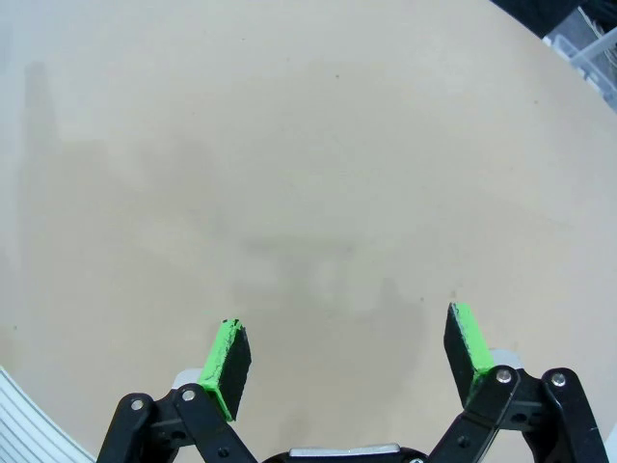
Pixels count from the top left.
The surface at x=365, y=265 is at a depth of 0.255 m.
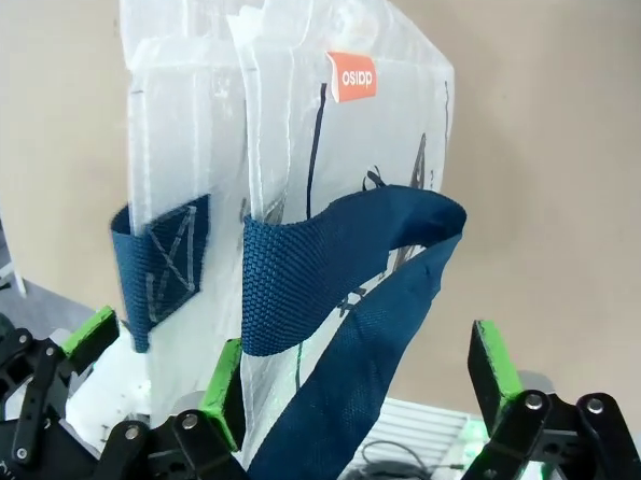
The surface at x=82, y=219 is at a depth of 0.478 m.
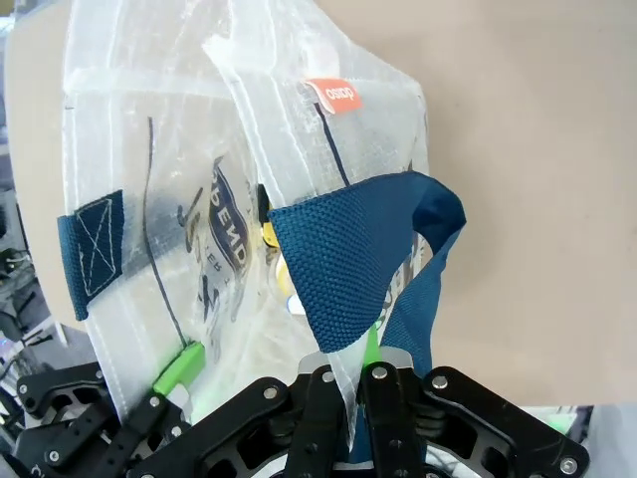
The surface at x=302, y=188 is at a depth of 0.092 m.
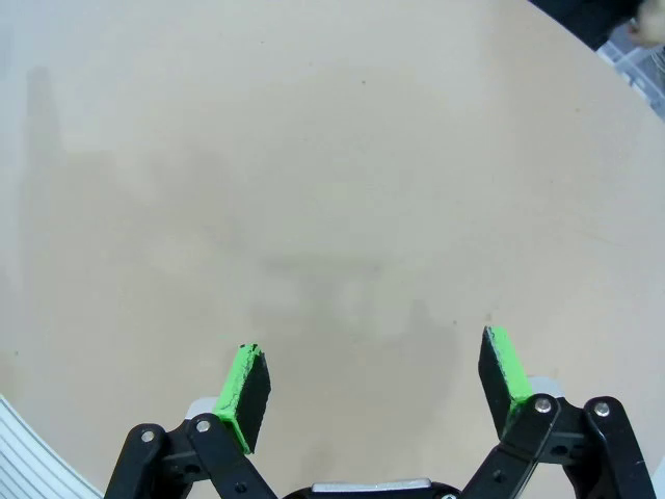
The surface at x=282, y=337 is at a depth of 0.247 m.
